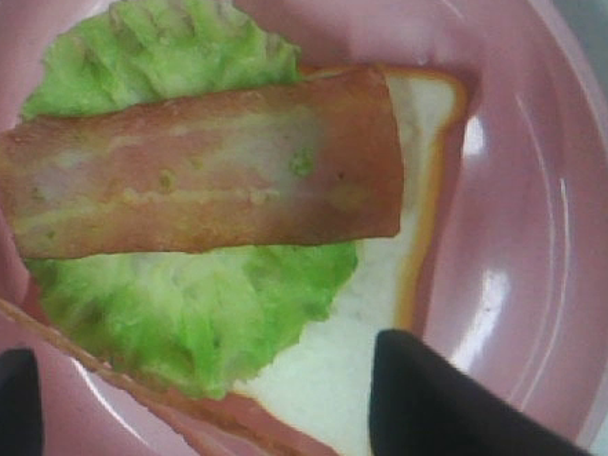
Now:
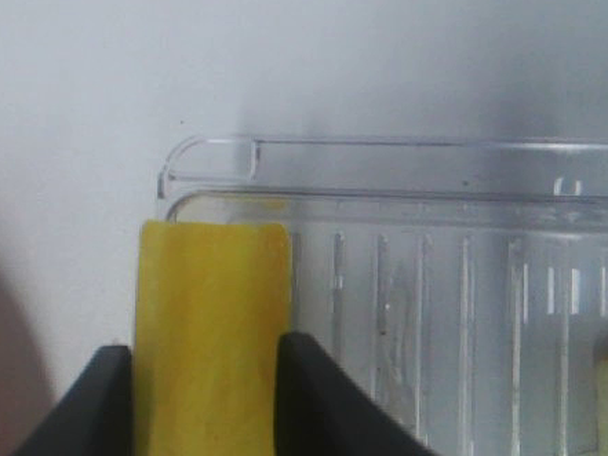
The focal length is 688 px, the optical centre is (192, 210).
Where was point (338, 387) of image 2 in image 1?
on the gripper
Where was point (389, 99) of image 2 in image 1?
out of view
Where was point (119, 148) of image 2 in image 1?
out of view
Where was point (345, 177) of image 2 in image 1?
out of view
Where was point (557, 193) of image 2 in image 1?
out of view
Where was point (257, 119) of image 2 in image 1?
out of view
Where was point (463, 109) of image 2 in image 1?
out of view
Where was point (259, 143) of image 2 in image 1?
out of view
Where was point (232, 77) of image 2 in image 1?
out of view
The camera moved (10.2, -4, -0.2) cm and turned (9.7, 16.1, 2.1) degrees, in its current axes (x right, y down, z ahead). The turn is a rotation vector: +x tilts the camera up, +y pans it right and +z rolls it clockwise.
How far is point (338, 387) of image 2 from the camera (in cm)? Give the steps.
Match in image 1: it moves with the camera, so can't triangulate
Depth by eye ~ 9.8 cm
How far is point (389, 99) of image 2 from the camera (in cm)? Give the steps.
Match in image 1: out of view, so can't triangulate
Depth by eye ~ 18.0 cm
